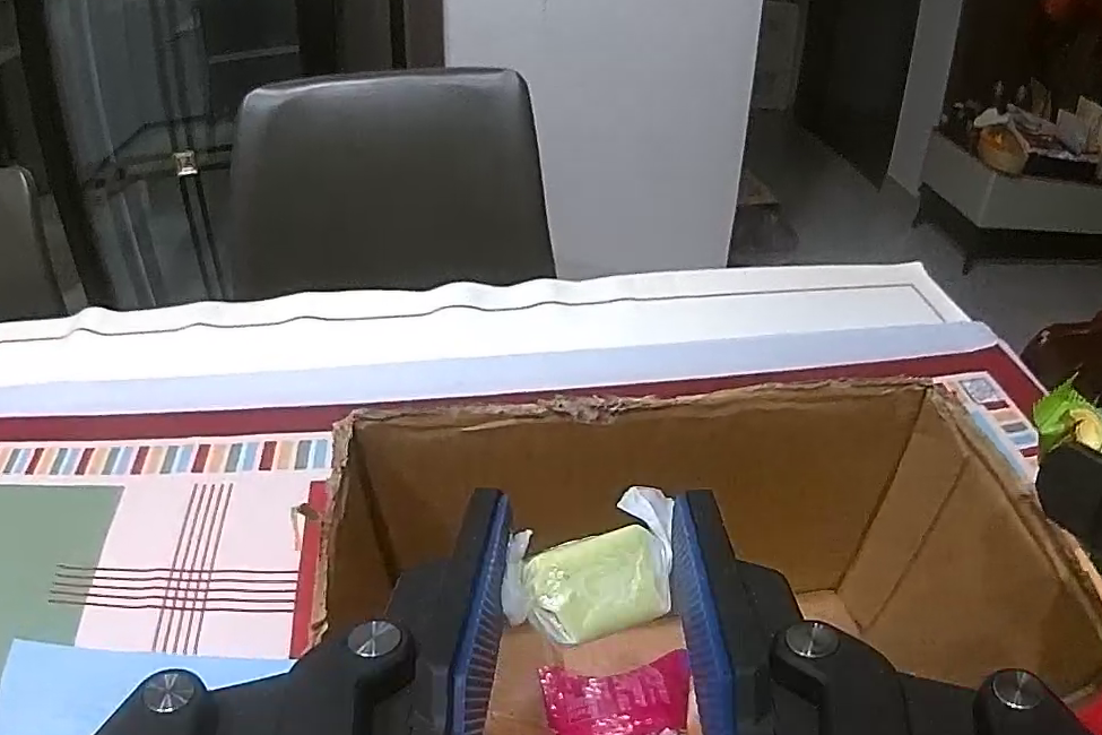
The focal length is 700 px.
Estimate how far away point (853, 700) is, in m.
0.07
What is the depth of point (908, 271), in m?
0.63
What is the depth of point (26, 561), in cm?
30.6
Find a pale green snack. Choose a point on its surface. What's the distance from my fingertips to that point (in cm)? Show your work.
Where the fingertips would meet: pixel (589, 514), depth ≈ 13.1 cm
Pale green snack: pixel (589, 588), depth ≈ 11.5 cm
Ahead = object depth - fingertip depth = 11.5 - 13.1 = -1.6 cm
Right of the fingertips ≈ 0.0 cm
Down from the fingertips ≈ 1.0 cm
Straight-line distance = √(ahead² + right² + down²) = √((-1.6)² + 0.0² + 1.0²) = 1.9 cm
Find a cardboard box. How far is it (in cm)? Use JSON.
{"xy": [903, 532], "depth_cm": 27.6}
